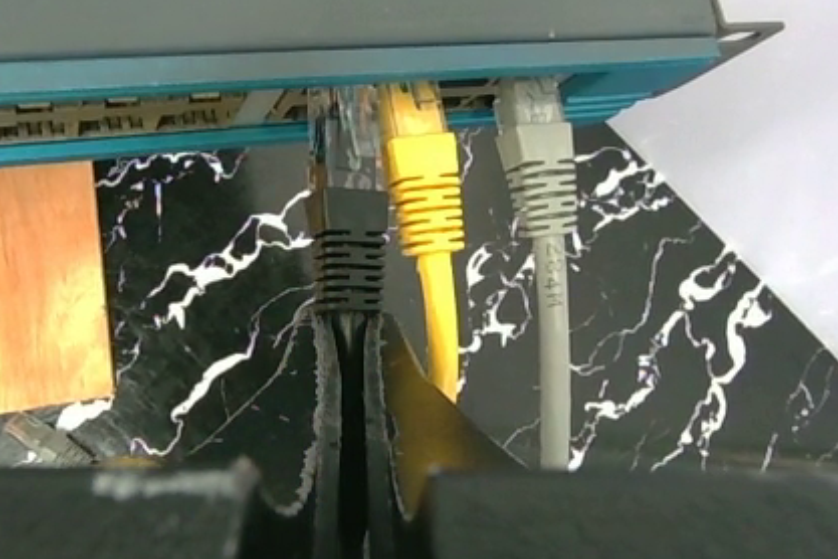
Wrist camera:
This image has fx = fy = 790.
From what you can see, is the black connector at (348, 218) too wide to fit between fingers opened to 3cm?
nope

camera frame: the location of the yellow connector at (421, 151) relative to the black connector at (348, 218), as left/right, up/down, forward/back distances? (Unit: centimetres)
1.3cm to the right, then 1.2cm up, then 1.1cm forward

